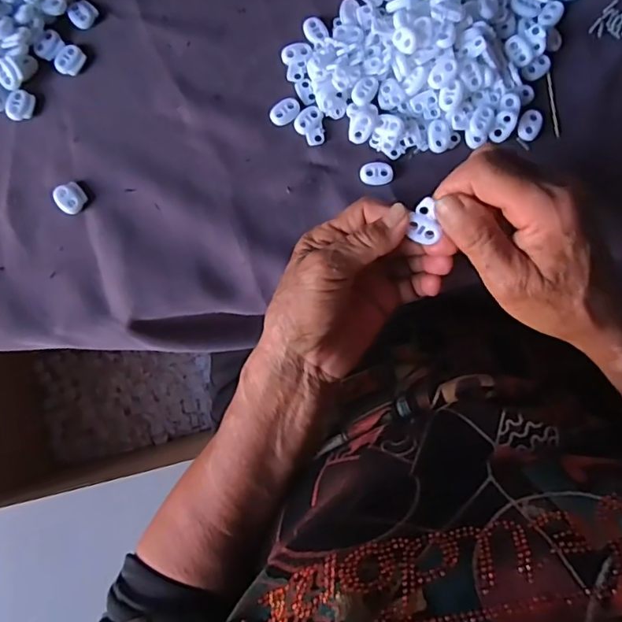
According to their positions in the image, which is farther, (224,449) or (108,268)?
(108,268)

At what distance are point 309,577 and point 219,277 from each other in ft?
0.642

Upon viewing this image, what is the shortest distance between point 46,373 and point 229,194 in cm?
67.8

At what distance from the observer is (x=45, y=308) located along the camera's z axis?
355 millimetres

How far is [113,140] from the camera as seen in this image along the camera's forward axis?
1.202ft

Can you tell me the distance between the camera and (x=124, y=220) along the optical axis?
0.360 meters

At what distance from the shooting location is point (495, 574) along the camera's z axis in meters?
0.215

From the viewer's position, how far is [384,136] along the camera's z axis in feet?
1.175

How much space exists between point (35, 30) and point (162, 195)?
0.152m

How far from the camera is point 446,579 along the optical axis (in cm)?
21.6

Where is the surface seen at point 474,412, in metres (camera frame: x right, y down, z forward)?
(0.092, 0.056, 0.298)

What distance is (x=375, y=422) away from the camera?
31.7 centimetres

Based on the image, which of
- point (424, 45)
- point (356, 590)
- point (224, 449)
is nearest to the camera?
point (356, 590)

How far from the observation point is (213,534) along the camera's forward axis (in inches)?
11.89

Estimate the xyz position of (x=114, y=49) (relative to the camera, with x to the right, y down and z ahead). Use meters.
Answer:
(-0.144, -0.192, 0.372)

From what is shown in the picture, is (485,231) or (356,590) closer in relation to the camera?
(356,590)

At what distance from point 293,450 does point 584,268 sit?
0.598 feet

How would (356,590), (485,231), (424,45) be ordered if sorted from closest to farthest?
(356,590) → (485,231) → (424,45)

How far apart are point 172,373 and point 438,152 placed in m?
0.624

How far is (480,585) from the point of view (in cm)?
21.2

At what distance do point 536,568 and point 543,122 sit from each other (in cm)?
28.6

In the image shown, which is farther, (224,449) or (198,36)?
(198,36)

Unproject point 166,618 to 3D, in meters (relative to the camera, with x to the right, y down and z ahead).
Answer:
(-0.079, 0.167, 0.297)
